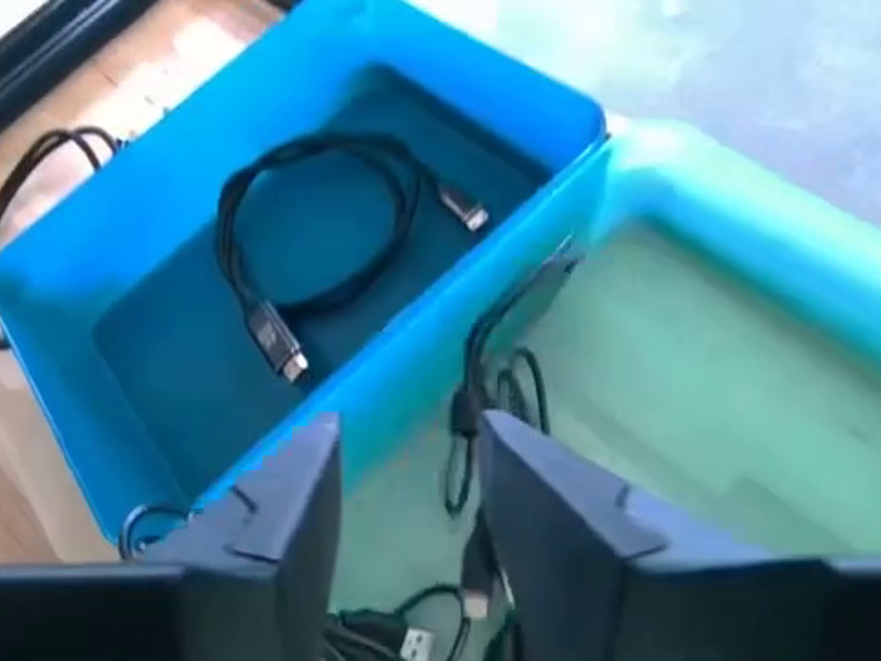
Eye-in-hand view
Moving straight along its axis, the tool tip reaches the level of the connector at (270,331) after 17.6 cm.
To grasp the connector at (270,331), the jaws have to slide left.
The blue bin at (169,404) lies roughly 23.8 cm from the fingertips.
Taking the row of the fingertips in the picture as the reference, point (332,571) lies below it.
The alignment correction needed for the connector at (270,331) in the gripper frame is 5.5 cm left and 4.6 cm down.
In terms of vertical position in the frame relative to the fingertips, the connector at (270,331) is further up.
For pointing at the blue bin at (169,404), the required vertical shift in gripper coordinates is down.
